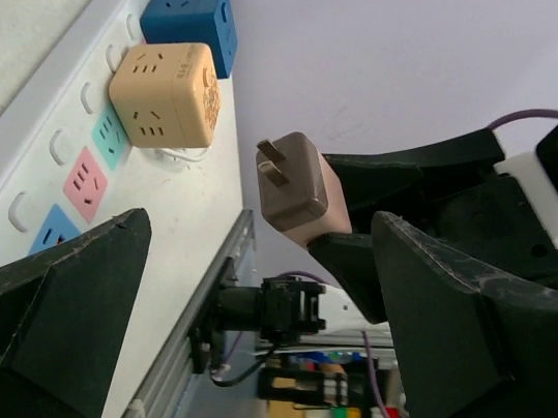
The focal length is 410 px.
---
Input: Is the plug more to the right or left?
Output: left
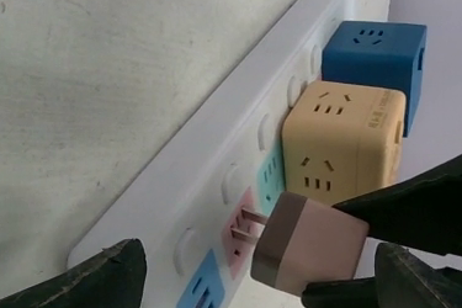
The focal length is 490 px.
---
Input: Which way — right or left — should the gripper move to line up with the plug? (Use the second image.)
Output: right
